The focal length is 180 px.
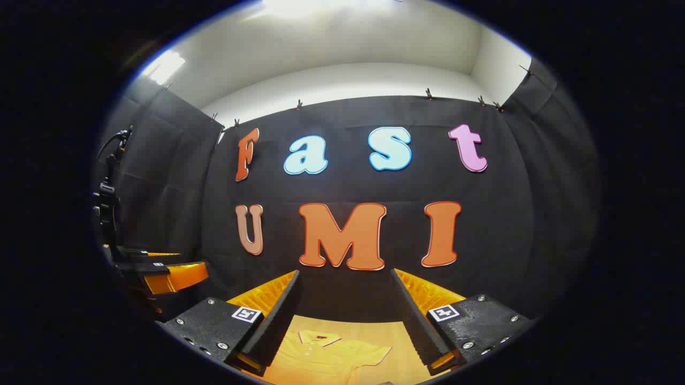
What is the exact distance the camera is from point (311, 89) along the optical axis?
46.56 inches

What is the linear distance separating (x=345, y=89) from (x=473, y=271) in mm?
1582

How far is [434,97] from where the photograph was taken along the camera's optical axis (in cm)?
69.3

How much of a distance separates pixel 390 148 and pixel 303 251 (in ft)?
2.02

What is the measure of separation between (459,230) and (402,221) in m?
0.25

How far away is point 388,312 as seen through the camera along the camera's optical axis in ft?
1.91

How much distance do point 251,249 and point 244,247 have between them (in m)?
0.04

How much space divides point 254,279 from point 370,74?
6.136 ft

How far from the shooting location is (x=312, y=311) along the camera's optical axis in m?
0.64

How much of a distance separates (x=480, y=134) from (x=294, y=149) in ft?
3.13

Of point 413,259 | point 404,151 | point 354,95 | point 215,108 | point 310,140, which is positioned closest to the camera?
point 413,259

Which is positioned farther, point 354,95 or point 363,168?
point 354,95

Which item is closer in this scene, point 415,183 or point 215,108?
point 415,183

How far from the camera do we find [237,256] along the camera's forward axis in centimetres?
71.6

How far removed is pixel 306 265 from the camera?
664 mm

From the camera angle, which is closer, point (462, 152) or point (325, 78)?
point (462, 152)

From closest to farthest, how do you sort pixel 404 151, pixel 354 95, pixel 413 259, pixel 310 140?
pixel 413 259, pixel 404 151, pixel 310 140, pixel 354 95

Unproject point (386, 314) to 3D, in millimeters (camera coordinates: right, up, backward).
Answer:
(192, -602, -582)

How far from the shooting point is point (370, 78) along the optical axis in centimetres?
110.1

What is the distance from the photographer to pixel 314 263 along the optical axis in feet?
2.14

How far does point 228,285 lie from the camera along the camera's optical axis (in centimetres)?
69.4

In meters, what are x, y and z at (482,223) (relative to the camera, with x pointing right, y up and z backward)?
(0.593, -0.128, -0.547)

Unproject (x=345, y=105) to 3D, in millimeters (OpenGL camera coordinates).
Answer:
(13, 536, -767)
